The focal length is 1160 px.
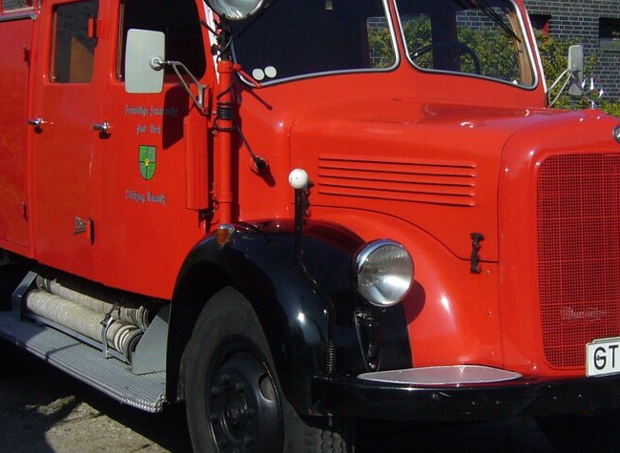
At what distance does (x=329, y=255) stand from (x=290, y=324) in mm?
318

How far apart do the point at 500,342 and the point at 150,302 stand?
85.4 inches

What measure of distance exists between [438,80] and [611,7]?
13.8 meters

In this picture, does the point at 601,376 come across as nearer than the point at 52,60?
Yes

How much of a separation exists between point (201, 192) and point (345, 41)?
3.36 feet

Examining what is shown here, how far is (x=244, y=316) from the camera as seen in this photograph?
466cm

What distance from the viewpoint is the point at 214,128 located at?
200 inches

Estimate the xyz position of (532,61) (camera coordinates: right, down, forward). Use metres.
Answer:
(1.19, -0.88, 6.18)

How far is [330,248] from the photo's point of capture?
14.5 feet

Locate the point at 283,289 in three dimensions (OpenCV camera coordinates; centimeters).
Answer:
(-10, 23, 433)

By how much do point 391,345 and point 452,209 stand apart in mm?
604

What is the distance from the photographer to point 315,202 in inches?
196

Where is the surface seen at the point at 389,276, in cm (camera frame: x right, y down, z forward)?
(29, 18, 425)

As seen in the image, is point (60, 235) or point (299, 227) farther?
point (60, 235)

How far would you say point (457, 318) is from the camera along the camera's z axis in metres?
4.46

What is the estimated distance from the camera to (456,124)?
185 inches

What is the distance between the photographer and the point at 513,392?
4215 millimetres

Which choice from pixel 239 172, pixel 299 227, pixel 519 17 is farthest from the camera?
pixel 519 17

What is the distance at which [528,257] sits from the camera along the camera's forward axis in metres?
4.34

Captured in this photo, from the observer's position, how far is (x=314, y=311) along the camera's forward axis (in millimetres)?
4245

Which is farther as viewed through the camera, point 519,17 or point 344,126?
point 519,17

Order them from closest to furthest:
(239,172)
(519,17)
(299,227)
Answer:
1. (299,227)
2. (239,172)
3. (519,17)

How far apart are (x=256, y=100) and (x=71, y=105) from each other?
157cm
